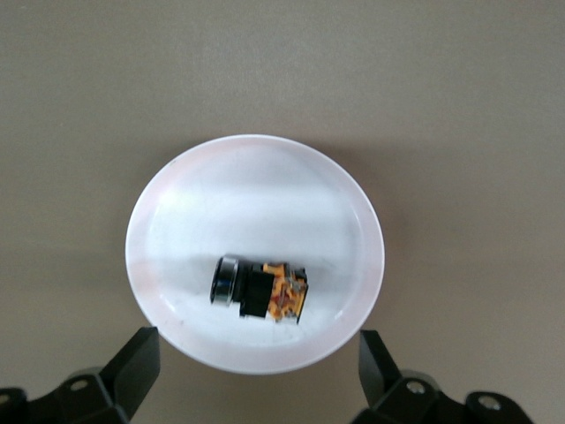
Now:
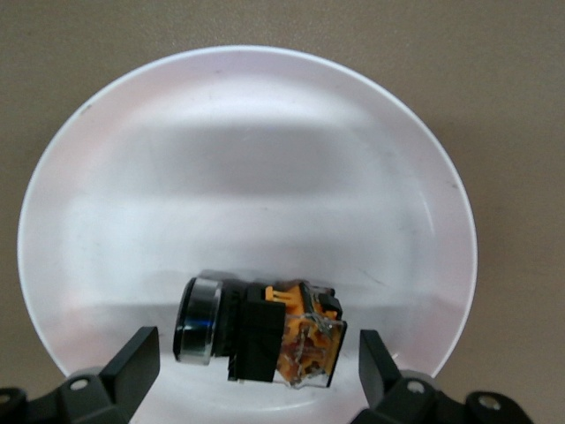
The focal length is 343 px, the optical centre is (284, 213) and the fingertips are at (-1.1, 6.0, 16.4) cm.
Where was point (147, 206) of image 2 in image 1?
[196, 215]
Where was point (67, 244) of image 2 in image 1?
[148, 234]
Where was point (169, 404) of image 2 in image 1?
[202, 333]
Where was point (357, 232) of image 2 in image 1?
[318, 234]
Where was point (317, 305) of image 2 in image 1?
[293, 275]
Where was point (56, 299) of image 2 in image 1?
[140, 265]
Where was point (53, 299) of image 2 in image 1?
[139, 265]
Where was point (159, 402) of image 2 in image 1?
[196, 333]
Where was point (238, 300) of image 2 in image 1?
[247, 271]
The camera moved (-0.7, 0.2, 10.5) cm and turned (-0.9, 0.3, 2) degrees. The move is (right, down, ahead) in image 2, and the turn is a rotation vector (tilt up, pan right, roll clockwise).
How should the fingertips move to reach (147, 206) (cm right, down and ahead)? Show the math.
Match in image 1: (196, 215)
Lens distortion: small
Corrected for the turn = (196, 215) rotated by (0.9, -0.3, -2) degrees = (194, 213)
Shift in x = 194 - 147 = 47 px
Pixels from centre = 194 - 284 = -90 px
Depth = (focal length * move right - pixels from centre * move ahead) / shift = (343 * (-0.7) - (-90) * 10.5) / 47 = (-240.1 - (-945)) / 47 = 704.9 / 47 = 15.0 cm
Right of the camera = (x - centre x) * depth / focal length = (147 - 284) * 15.0 / 343 = -6.0 cm
Down from the camera = (y - centre y) * depth / focal length = (206 - 213) * 15.0 / 343 = -0.3 cm
From the fingertips = (right, down, depth) - fingertips = (-6.0, -0.3, 15.0) - (-1.1, 6.0, 16.4) = (-4.9, -6.3, -1.4) cm
Is that point where the fingertips would close? no
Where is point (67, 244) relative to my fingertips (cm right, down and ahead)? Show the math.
Match in image 1: (148, 234)
Lens distortion: small
Corrected for the turn = (148, 234) rotated by (0.9, -0.3, -2) degrees = (147, 233)
Shift in x = 147 - 67 = 80 px
Pixels from centre = 147 - 284 = -137 px
Depth = (focal length * move right - pixels from centre * move ahead) / shift = (343 * (-0.7) - (-137) * 10.5) / 80 = (-240.1 - (-1438.5)) / 80 = 1198.4 / 80 = 15.0 cm
Right of the camera = (x - centre x) * depth / focal length = (67 - 284) * 15.0 / 343 = -9.5 cm
Down from the camera = (y - centre y) * depth / focal length = (244 - 213) * 15.0 / 343 = 1.4 cm
From the fingertips = (right, down, depth) - fingertips = (-9.5, 1.4, 15.0) - (-1.1, 6.0, 16.4) = (-8.4, -4.6, -1.4) cm
Is that point where the fingertips would close? no
